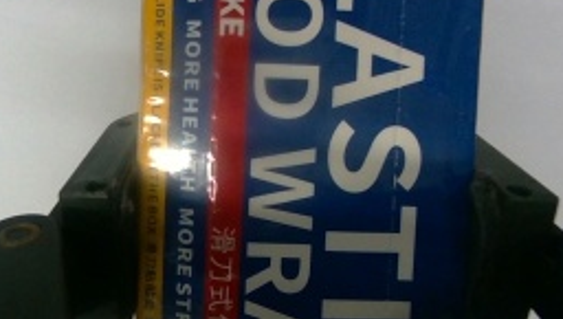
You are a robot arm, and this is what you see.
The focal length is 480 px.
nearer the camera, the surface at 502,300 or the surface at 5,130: The surface at 502,300.
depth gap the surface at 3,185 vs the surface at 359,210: 14 cm.
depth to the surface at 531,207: 7 cm.
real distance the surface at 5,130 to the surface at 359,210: 20 cm.
